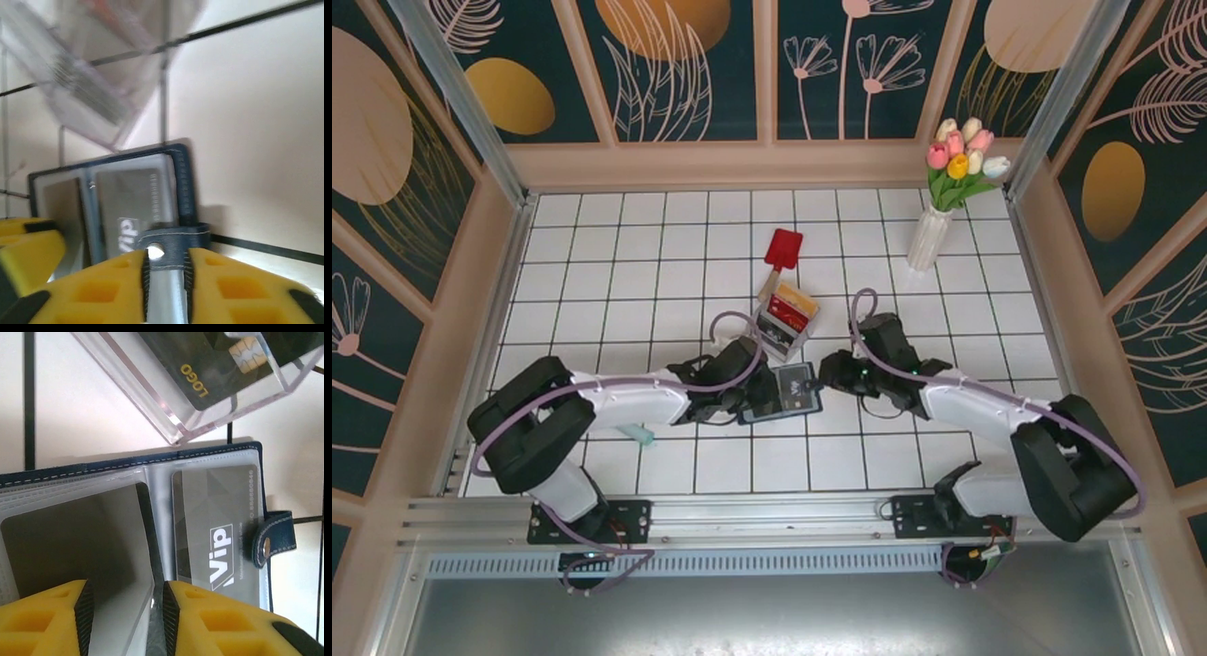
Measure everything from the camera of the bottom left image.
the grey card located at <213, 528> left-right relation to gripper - right
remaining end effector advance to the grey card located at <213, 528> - 3.3cm
